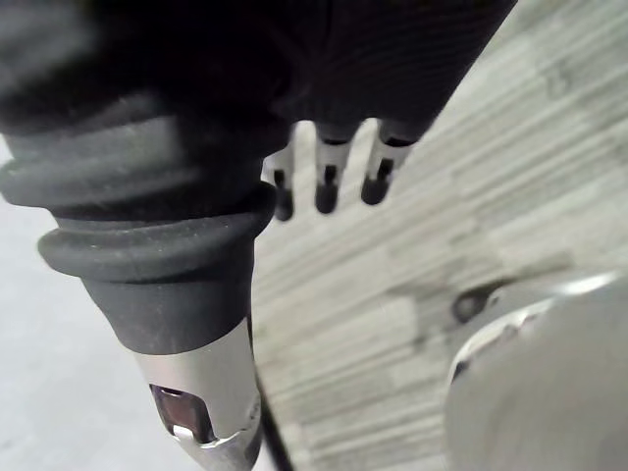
- Tell me if the point at 33,211 is nearer to the camera than 20 cm. Reply YES or NO.
- NO
- is the point at 476,156 further away than 30 cm from cam
Reply YES or NO.
- YES
- Which is closer: the point at 511,270, the point at 159,289?
- the point at 159,289
- How far away does the point at 349,407 sit from the point where this was shot, in centimeters?
- roughly 59.6 cm
- Any idea how far the point at 476,156 is from the point at 598,135, in centimeters?
- roughly 17.1 cm
- What depth does the camera see the point at 147,310 at, in centimeters?
- roughly 6.7 cm
- Looking at this photo, what's the depth of the point at 598,135, in centimeters?
- roughly 45.6 cm
